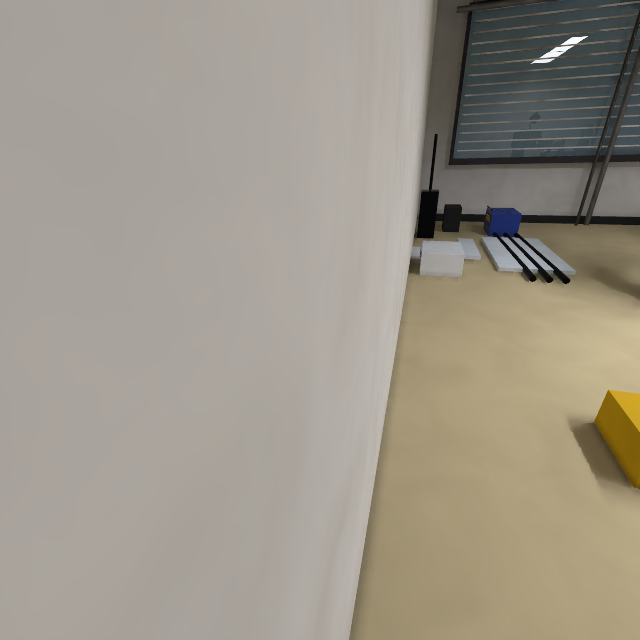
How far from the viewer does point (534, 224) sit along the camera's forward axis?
518.4cm

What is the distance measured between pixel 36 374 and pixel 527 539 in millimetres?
1403

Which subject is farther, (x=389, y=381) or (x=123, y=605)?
(x=389, y=381)

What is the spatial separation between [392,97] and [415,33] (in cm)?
64.2

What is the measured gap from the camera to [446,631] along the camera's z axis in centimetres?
87.0

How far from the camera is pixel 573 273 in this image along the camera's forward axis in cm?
314.0

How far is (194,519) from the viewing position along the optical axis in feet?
0.42

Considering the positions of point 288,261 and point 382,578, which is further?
point 382,578

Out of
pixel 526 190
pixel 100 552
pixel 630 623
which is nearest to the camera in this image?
pixel 100 552

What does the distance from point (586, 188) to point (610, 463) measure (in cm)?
500.6

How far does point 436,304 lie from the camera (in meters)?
2.67

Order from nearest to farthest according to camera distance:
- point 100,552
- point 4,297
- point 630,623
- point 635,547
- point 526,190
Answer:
1. point 4,297
2. point 100,552
3. point 630,623
4. point 635,547
5. point 526,190

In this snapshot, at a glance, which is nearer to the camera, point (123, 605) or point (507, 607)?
point (123, 605)

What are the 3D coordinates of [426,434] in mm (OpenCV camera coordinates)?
(463, 498, 1467)

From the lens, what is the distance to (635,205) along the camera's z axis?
4.89 metres

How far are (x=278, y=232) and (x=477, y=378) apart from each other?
188.1cm

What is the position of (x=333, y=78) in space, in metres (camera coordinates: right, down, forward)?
(0.010, -0.176, 0.246)

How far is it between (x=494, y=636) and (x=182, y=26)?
1.27 metres

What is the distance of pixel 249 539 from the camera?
7.11 inches

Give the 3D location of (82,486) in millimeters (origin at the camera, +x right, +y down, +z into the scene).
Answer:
(-57, 40, 81)

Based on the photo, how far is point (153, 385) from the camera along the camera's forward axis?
10.0 centimetres

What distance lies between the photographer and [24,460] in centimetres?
6.7

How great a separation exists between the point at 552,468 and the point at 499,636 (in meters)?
0.66
